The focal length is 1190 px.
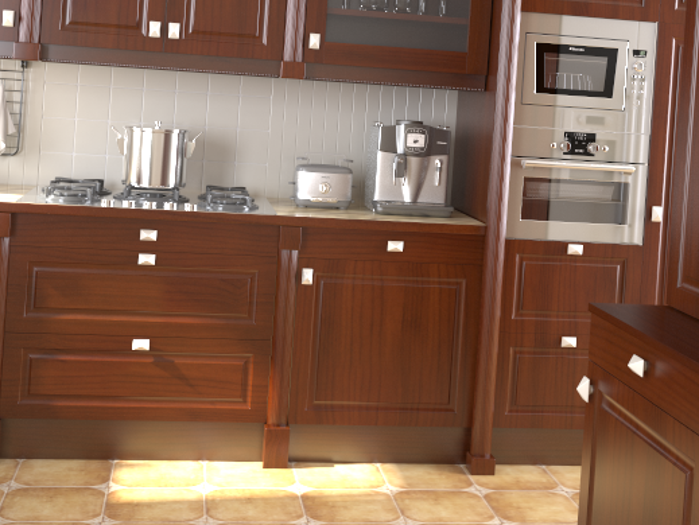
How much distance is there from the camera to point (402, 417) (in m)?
4.03

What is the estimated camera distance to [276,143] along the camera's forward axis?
4415 millimetres

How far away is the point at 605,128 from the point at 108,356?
179 centimetres

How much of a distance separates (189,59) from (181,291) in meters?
0.75

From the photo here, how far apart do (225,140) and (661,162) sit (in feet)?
5.16

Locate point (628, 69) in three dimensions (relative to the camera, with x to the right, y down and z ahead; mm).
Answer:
(948, -652, 3970)

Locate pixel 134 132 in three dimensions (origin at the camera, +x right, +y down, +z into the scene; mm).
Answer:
(-719, -435, 3986)

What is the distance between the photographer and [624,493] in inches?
94.9

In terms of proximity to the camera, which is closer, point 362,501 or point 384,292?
point 362,501

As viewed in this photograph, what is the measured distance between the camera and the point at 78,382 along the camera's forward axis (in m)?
3.87

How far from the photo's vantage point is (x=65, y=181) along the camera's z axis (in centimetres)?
413

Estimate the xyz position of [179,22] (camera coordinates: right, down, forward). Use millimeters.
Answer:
(-557, -784, 3855)

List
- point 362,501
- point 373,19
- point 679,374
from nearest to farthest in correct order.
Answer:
point 679,374 → point 362,501 → point 373,19

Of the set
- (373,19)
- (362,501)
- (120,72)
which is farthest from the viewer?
(120,72)

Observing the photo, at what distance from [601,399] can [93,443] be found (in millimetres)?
1932

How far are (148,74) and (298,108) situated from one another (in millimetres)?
559

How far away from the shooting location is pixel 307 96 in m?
4.40

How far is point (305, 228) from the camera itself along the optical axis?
3892 mm

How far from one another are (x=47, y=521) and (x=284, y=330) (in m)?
0.93

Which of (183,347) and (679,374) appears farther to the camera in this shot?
(183,347)

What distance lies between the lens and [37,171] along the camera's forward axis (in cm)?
432

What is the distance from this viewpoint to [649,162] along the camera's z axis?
158 inches

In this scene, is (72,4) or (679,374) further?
(72,4)
